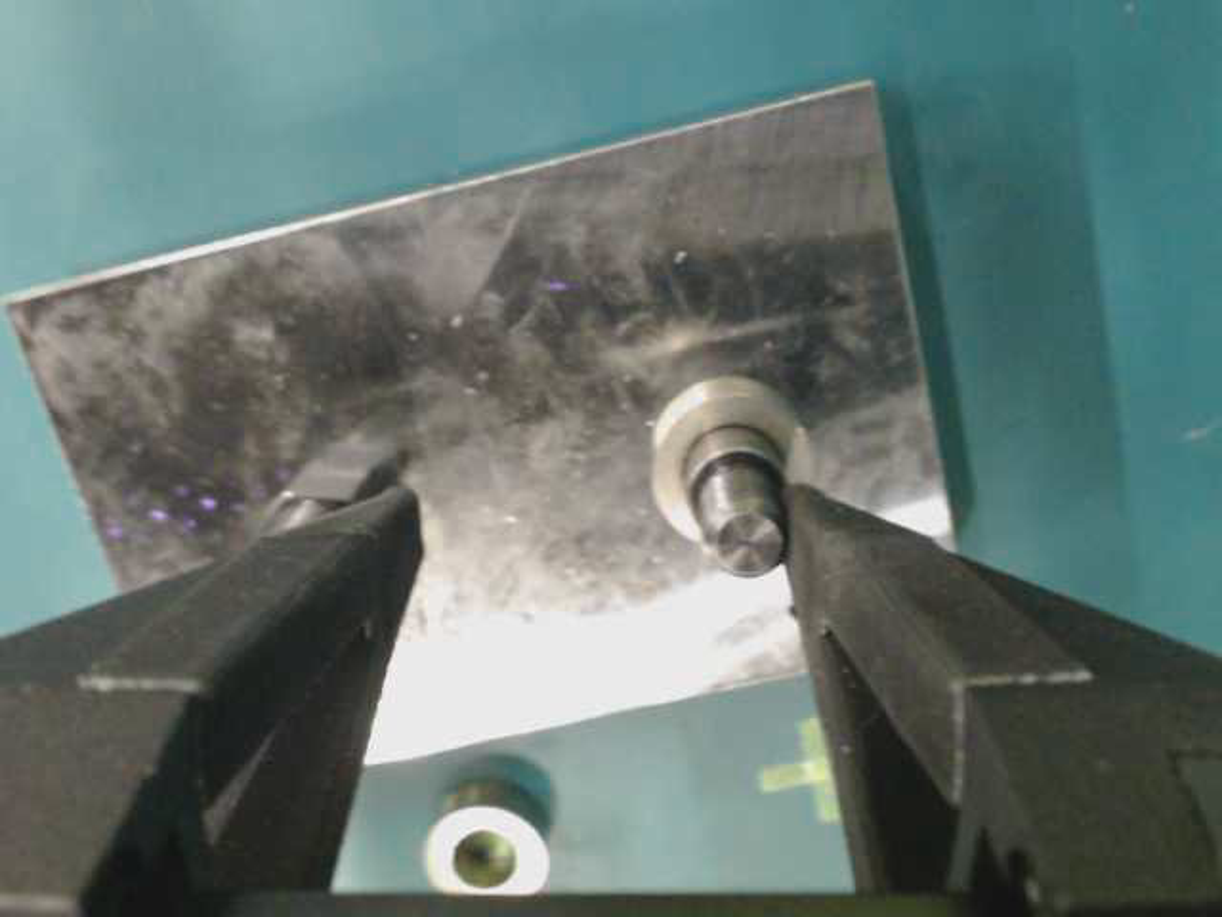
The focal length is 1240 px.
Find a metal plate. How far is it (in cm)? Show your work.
Position in the image: (524, 314)
Edge pixels: (439, 189), (572, 719)
Span in pixels = √((572 − 439)² + (719 − 189)²) = 546 px
Physical span ≈ 9.9 cm
Distance from the camera = focal length × physical span ÷ span in pixels = 1240 × 9.9 ÷ 546 = 22.5 cm
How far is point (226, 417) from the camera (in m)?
0.216
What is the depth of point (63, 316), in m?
0.210
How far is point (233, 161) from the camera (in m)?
0.226
